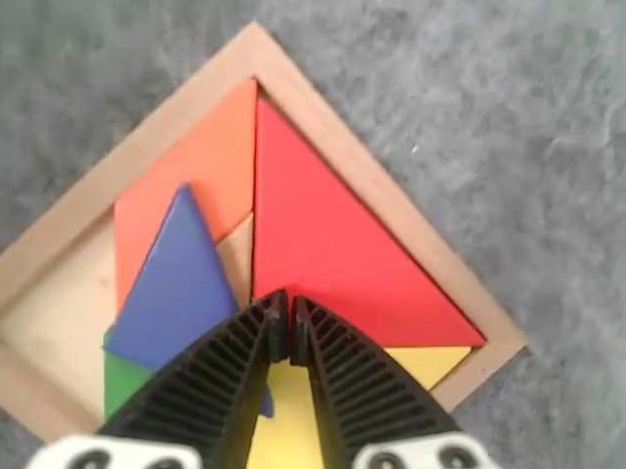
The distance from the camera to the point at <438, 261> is 5.1 inches.
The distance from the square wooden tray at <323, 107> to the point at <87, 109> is 2.5 inches.
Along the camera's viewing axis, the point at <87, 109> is 4.8 inches out.
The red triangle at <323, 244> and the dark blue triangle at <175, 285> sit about 1.6 inches from each other.
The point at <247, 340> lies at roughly 4.1 inches from the camera.
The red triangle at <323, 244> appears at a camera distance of 4.9 inches.
